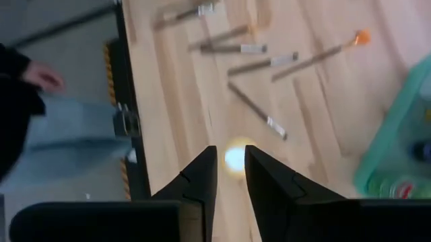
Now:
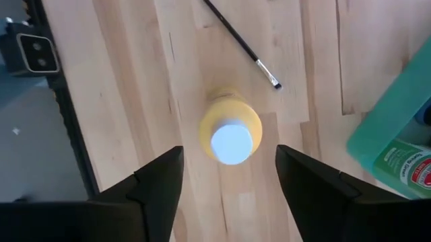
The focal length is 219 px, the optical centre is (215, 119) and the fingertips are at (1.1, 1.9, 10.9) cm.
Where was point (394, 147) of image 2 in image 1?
[387, 179]
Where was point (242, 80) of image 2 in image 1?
[258, 135]
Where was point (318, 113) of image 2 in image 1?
[322, 156]
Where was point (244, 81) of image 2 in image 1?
[260, 136]
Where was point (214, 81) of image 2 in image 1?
[239, 137]
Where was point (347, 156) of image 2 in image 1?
[355, 191]
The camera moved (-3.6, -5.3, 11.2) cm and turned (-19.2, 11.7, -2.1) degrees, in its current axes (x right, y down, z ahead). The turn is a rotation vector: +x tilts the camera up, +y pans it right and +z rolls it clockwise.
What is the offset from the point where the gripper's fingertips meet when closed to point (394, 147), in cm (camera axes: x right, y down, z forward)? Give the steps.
Same point in image 1: (387, 179)
Lens distortion: small
Without the rotation = (387, 179) rotated by (19.2, -11.7, 2.1) degrees = (319, 106)
Disparity in x = 319 - 394 = -75 px
Pixels from centre = 319 - 215 = 104 px
Depth = (focal length * move right - pixels from centre * move ahead) / disparity = (219 * (-3.6) - 104 * 11.2) / (-75) = (-788.4 - 1164.8) / (-75) = -1953.2 / (-75) = 26.0 cm
Right of the camera: about 21.7 cm
Down from the camera: about 3.4 cm
Offset = (right, down, depth) - fingertips = (21.7, 3.4, 26.0) - (1.1, 1.9, 10.9) = (20.6, 1.5, 15.1) cm
Between the fingers? no
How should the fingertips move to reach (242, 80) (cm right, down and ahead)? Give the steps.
Same point in image 1: (258, 135)
Lens distortion: small
Without the rotation = (258, 135) rotated by (19.2, -11.7, 2.1) degrees = (214, 61)
Disparity in x = 214 - 242 = -28 px
Pixels from centre = 214 - 215 = -1 px
Depth = (focal length * move right - pixels from centre * move ahead) / disparity = (219 * (-3.6) - (-1) * 11.2) / (-28) = (-788.4 - (-11.2)) / (-28) = -777.2 / (-28) = 27.8 cm
Right of the camera = (x - centre x) * depth / focal length = (242 - 215) * 27.8 / 219 = 3.4 cm
Down from the camera = (y - centre y) * depth / focal length = (80 - 119) * 27.8 / 219 = -5.0 cm
Offset = (right, down, depth) - fingertips = (3.4, -5.0, 27.8) - (1.1, 1.9, 10.9) = (2.3, -6.9, 16.9) cm
Between the fingers? no
